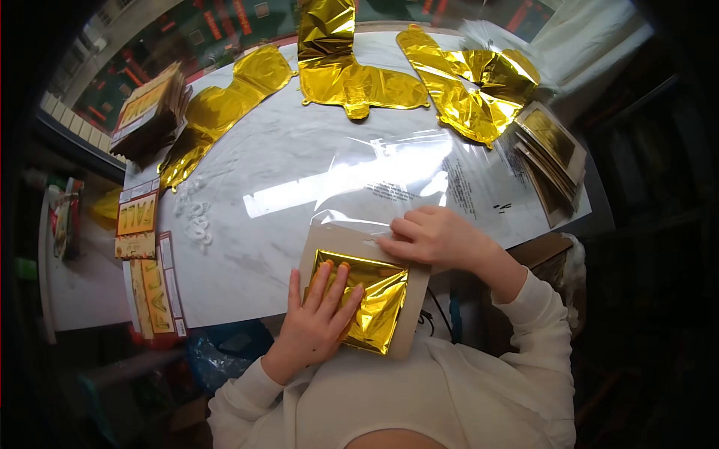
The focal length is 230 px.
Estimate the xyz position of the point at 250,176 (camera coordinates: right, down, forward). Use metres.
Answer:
(-0.201, -0.106, 0.350)

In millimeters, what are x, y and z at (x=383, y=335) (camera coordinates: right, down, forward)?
(22, 130, 291)

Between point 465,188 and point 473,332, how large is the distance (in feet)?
2.771

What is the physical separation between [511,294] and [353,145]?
1.122 feet

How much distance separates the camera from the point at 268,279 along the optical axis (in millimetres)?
331

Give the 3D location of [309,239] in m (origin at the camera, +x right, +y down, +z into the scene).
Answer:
(-0.088, 0.001, 0.347)

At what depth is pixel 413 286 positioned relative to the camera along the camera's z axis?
320 mm

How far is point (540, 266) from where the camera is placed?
71.7 centimetres

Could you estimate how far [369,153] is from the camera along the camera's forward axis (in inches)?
14.57

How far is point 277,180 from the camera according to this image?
356 millimetres

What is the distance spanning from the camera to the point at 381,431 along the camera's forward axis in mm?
194

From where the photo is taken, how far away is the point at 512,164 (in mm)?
391

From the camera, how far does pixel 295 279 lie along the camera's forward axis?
328mm

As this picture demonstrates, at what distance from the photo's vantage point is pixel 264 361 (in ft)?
0.949

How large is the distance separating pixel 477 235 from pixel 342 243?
196mm
